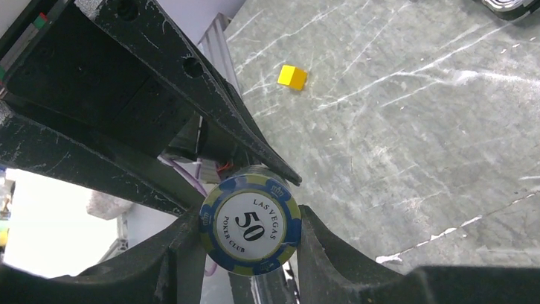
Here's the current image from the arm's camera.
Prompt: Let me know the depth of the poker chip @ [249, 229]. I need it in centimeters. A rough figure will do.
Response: Approx. 12 centimeters

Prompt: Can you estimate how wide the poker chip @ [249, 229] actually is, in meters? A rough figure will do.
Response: Approx. 0.04 meters

